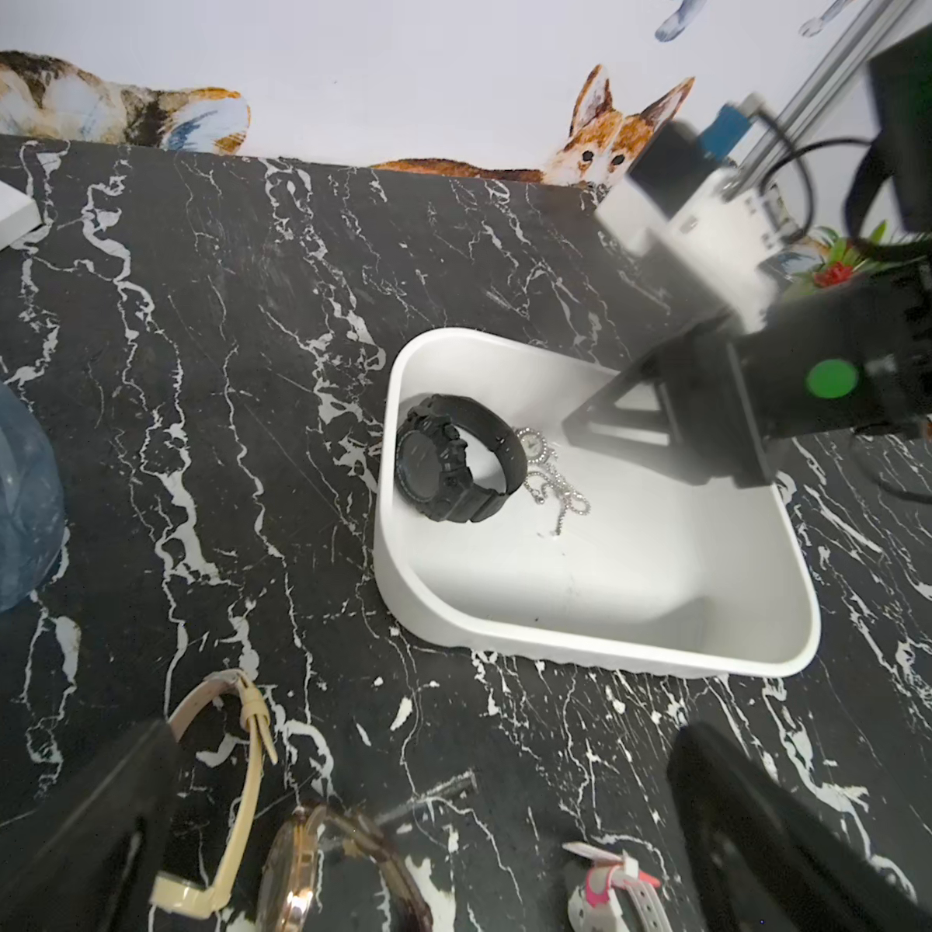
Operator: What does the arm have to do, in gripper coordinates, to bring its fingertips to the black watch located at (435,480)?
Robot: right: 0.004 m; down: 0.046 m; forward: 0.175 m
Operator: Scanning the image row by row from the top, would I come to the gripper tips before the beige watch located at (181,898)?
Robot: yes
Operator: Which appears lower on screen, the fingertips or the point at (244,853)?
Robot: the point at (244,853)
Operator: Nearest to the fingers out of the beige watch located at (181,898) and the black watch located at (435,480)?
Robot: the beige watch
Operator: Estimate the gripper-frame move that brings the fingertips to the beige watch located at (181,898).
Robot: left: 0.078 m; down: 0.106 m; forward: 0.026 m
